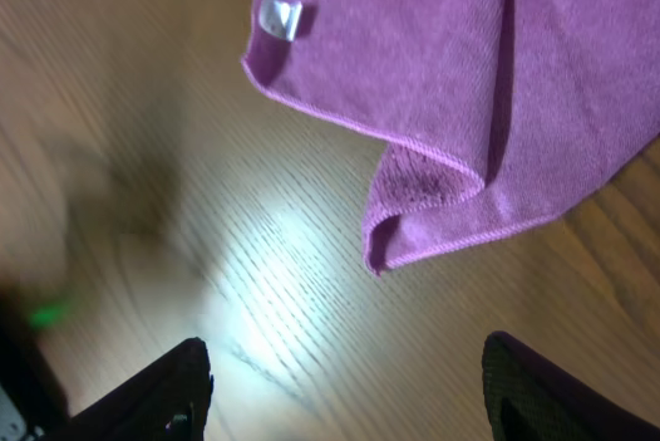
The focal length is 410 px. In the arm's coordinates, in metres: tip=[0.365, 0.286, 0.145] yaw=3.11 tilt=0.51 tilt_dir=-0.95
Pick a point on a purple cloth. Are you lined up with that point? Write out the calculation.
Purple cloth: pixel (515, 91)
Going straight down, the gripper lands at: (421, 268)
Gap right in the image ≈ 0.049 m
Gap up in the image ≈ 0.098 m
Image right, in the arm's axes = (cos(yaw), sin(yaw)) = (cos(3.11), sin(3.11)) = (-1.000, 0.032)
Image up, in the arm's axes = (-sin(yaw), cos(yaw)) = (-0.032, -1.000)
Move = gap right * image right + gap up * image up = 0.049 * (-1.000, 0.032) + 0.098 * (-0.032, -1.000) = (-0.052, -0.096) m
New position = tip + move = (0.365, 0.286) + (-0.052, -0.096) = (0.313, 0.190) m
Length of the move = sqrt((-0.052)^2 + (-0.096)^2) = 0.109 m
Lined up (within 0.02 m)? 0.109 >= 0.02, so no
